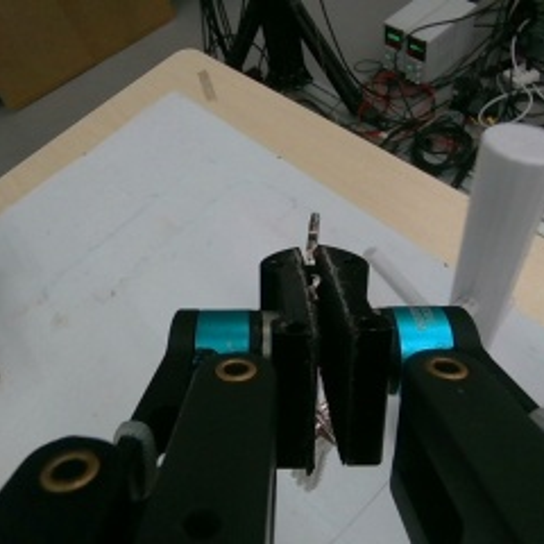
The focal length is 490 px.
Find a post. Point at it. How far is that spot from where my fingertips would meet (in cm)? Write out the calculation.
Where the fingertips would meet: at (296, 300), depth ≈ 11.2 cm
Post: at (508, 209), depth ≈ 12.8 cm
Ahead = object depth − fingertip depth = 12.8 − 11.2 = 1.6 cm
Right of the fingertips ≈ 5.7 cm
Down from the fingertips ≈ -2.3 cm
Distance = √(ahead² + right² + down²) = √(1.6² + 5.7² + (-2.3)²) = 6.4 cm
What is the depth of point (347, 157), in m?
0.50
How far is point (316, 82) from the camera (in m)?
1.56
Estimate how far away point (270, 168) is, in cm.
49.7
